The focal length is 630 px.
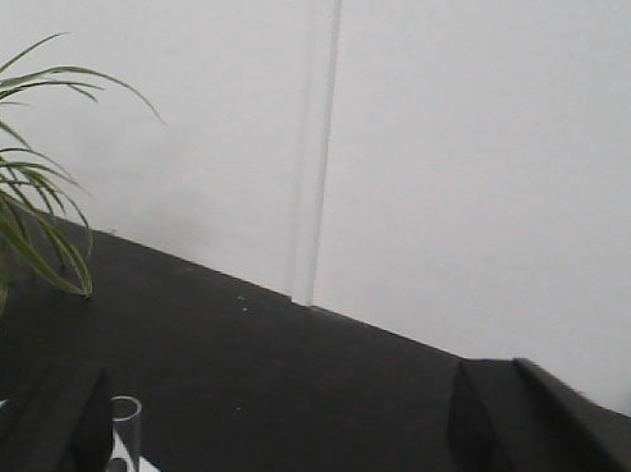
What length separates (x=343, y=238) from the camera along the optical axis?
83.5cm

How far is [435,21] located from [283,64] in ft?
0.69

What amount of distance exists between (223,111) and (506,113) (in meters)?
0.40

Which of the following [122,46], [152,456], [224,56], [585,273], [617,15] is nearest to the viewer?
[152,456]

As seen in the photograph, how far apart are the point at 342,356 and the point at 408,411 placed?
0.398 feet

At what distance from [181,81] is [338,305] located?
1.329 feet

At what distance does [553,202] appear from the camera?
0.69 meters

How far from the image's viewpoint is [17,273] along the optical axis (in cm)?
86.9

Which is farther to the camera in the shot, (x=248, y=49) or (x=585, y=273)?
(x=248, y=49)

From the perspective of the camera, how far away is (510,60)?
0.69 m

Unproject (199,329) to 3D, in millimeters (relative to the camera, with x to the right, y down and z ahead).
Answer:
(-142, 114, 765)

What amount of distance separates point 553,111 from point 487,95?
72mm

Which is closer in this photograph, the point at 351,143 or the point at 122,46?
the point at 351,143

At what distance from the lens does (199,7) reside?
2.909 ft

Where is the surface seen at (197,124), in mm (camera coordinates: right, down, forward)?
(-175, -166, 929)

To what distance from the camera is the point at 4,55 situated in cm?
115.2

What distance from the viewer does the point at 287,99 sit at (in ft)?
2.75

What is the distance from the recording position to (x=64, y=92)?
1.07 meters

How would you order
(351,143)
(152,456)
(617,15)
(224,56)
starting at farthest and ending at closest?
(224,56) > (351,143) > (617,15) > (152,456)

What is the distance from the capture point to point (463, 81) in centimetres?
71.5

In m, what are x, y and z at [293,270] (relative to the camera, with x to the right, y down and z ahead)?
(-0.031, 0.049, 0.885)

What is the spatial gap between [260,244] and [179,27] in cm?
33.8

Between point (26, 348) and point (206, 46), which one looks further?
point (206, 46)
